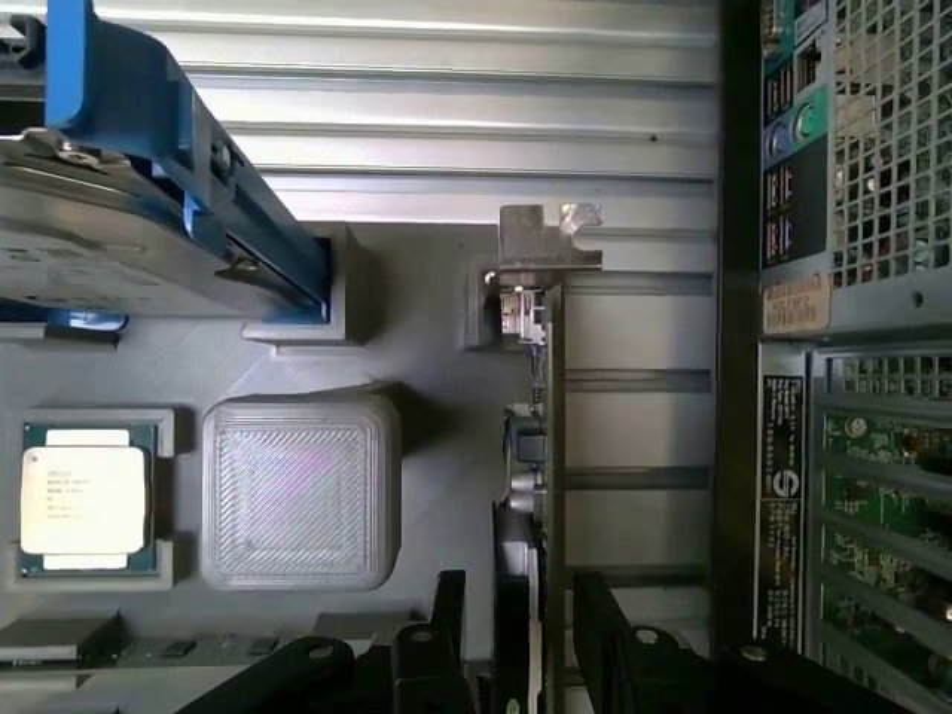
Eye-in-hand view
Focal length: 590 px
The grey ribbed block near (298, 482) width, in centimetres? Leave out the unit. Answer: 2.8
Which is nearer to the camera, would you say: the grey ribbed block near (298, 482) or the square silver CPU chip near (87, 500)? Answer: grey ribbed block
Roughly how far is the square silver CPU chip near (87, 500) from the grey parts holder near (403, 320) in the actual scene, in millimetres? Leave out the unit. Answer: 128
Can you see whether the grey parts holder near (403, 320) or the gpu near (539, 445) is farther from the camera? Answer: grey parts holder
